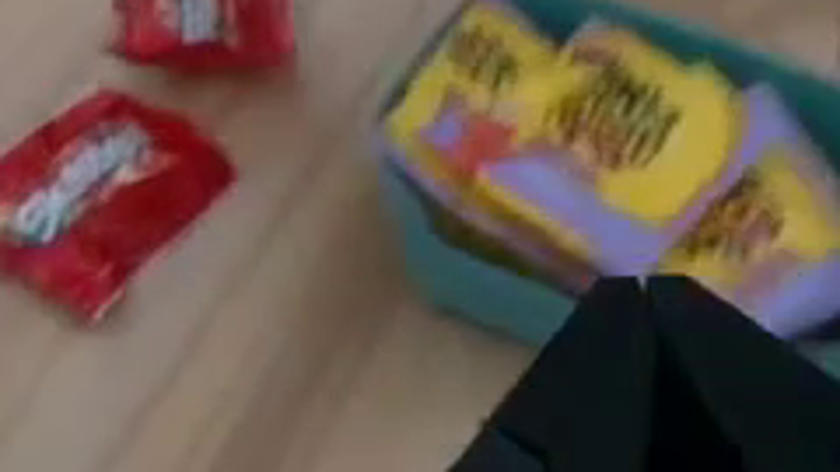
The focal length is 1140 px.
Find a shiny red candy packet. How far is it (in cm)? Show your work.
Position in the image: (204, 15)
Edge pixels: (120, 20), (292, 20)
Apparent size = 292 - 120 = 172 px
Physical size ≈ 6.1 cm
Distance from the camera = focal length · physical size / apparent size = 1140 · 6.1 / 172 = 40.4 cm
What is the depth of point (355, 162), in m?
0.387
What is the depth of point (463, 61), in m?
0.343
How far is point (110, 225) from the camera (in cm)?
34.6
